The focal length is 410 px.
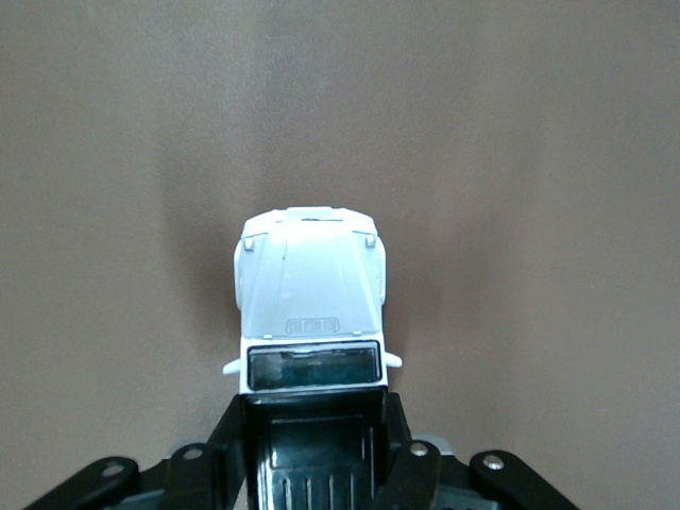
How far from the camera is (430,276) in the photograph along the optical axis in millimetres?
165

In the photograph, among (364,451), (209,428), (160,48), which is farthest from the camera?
(209,428)

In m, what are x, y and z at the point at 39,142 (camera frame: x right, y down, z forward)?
(-0.108, -0.042, 0.146)

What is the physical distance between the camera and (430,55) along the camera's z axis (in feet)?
0.497

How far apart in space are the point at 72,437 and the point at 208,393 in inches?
2.26

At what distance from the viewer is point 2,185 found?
0.482ft

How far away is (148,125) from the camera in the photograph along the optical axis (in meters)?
0.148

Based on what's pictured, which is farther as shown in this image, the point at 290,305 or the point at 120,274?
the point at 120,274

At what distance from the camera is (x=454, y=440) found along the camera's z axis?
0.179 meters

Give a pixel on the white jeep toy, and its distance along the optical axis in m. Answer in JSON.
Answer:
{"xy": [311, 303], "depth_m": 0.131}

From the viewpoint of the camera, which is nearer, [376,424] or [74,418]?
[376,424]

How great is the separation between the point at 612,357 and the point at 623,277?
0.036 metres

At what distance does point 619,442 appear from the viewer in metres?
0.186

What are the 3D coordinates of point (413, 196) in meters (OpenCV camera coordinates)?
(0.027, -0.025, 0.160)

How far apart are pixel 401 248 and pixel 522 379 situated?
79 mm

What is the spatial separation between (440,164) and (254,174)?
2.79 inches

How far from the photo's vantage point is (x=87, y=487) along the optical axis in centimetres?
10.1

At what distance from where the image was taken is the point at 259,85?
14.9 centimetres
